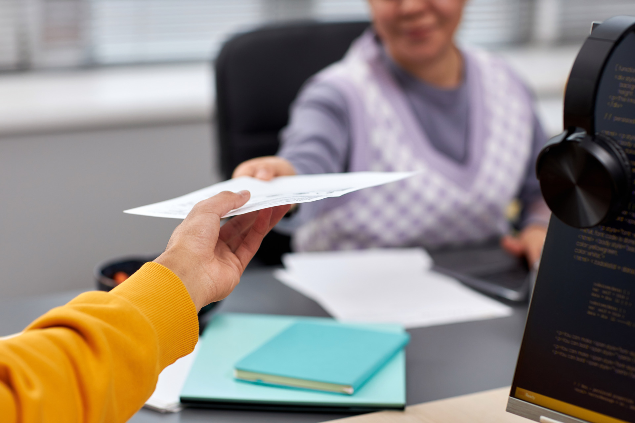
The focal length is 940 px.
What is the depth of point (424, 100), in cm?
158.9
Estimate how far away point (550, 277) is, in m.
0.842
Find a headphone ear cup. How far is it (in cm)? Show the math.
Location: (583, 177)
Endpoints: (558, 135), (609, 219)
Size in the image = √((609 - 558)² + (219 - 135)²) = 98 px
Actual size ≈ 8.1 cm
Distance from the camera = focal length · actual size / size in the image = 940 · 8.1 / 98 = 77.7 cm
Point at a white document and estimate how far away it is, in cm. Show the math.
Location: (274, 192)
Endpoints: (126, 210), (413, 174)
Size in the image = √((413 - 126)² + (210 - 174)²) = 289 px
Actual size ≈ 28.7 cm
Distance from the camera = focal length · actual size / size in the image = 940 · 28.7 / 289 = 93.3 cm
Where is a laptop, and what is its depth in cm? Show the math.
Location: (487, 269)
Endpoints: (430, 251), (531, 284)
Size in the image = √((531 - 430)² + (284 - 251)²) = 106 px
Actual size ≈ 14.9 cm
Distance from the camera = focal length · actual size / size in the image = 940 · 14.9 / 106 = 132.1 cm
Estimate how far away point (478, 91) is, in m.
1.629
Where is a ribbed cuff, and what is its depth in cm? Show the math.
Location: (164, 309)
Endpoints: (141, 268), (188, 353)
Size in the image = √((188 - 141)² + (353 - 268)²) = 97 px
Actual size ≈ 8.3 cm
Distance from the camera = focal length · actual size / size in the image = 940 · 8.3 / 97 = 80.4 cm
